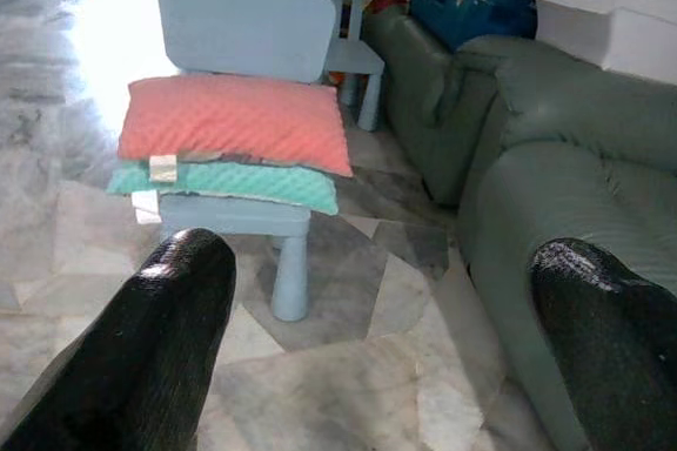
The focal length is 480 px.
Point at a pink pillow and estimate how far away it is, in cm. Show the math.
Location: (286, 122)
Endpoints: (127, 113), (344, 129)
Apparent size = sqrt((344 - 127)**2 + (129 - 113)**2) = 218 px
Actual size ~ 41.2 cm
Distance from the camera = focal length * actual size / apparent size = 480 * 41.2 / 218 = 90.7 cm
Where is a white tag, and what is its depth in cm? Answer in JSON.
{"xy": [163, 166], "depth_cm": 86.9}
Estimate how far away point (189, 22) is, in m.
0.983
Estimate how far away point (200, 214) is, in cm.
91.6
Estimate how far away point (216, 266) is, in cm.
9.4
